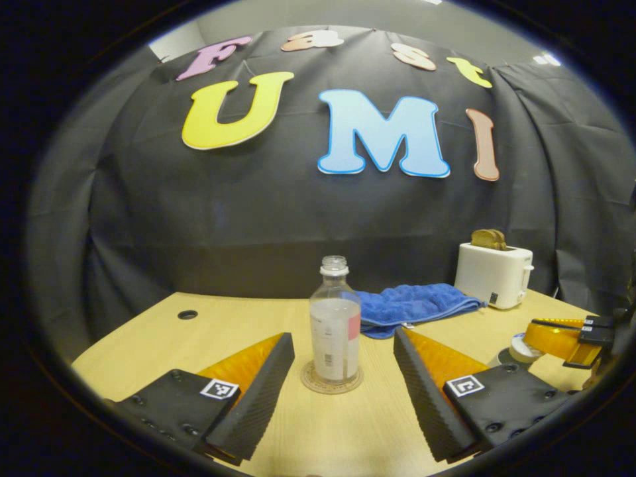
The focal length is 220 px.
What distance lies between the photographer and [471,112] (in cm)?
47.2

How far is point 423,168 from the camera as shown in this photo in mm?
492

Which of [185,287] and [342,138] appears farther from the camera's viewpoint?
[185,287]

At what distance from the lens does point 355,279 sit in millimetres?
549

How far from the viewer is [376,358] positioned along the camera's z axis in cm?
30.3

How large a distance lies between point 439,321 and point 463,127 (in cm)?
69.6

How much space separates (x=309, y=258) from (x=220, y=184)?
33.0 cm

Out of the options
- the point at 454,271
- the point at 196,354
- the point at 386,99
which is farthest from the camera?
the point at 454,271

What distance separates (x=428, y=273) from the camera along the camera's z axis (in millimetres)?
554

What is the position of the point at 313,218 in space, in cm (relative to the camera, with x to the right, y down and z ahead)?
(-1.3, -5.5, 51.8)

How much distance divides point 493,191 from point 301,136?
2.206ft

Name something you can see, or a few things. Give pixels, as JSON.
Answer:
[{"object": "water bottle", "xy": [335, 324]}, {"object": "desk", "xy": [350, 424]}]

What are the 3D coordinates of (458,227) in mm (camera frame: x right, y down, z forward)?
(426, -40, 533)

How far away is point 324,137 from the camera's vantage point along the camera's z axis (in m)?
0.48

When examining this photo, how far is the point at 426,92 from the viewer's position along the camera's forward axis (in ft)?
1.52

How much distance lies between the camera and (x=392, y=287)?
0.56 metres

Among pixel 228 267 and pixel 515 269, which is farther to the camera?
pixel 228 267

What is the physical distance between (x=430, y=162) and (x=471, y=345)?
0.53 meters
